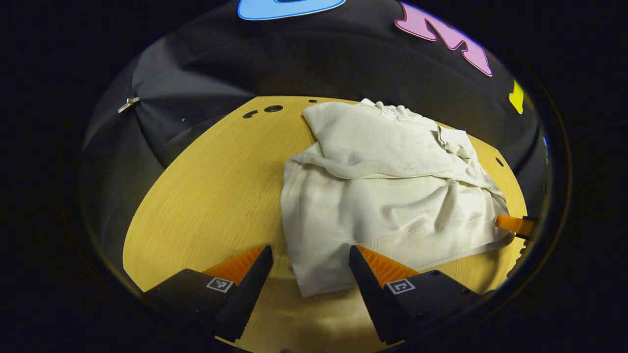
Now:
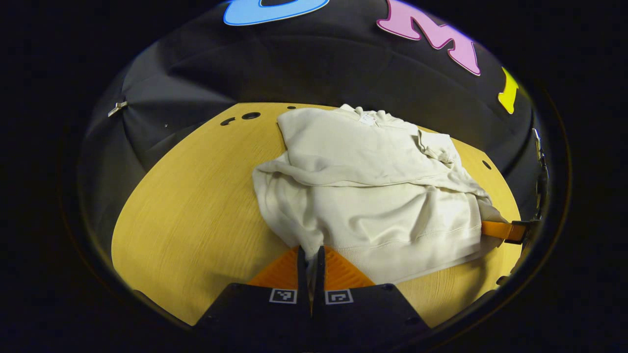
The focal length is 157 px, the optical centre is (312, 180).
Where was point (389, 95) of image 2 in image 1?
[407, 92]
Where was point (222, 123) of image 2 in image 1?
[244, 116]
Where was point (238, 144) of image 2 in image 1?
[265, 137]
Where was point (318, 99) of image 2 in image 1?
[338, 93]
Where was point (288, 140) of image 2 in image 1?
[318, 133]
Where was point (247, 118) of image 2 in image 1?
[270, 111]
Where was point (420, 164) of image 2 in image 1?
[441, 159]
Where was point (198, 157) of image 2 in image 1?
[224, 150]
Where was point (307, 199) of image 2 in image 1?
[340, 191]
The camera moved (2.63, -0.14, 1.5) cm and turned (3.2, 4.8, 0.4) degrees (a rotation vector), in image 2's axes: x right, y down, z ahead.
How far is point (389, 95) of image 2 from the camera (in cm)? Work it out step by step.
Same point in image 1: (407, 92)
Lens distortion: too large to triangulate
Depth ≈ 33.7 cm
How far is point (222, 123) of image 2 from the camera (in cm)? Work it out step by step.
Same point in image 1: (244, 116)
Lens distortion: too large to triangulate
Depth ≈ 34.8 cm
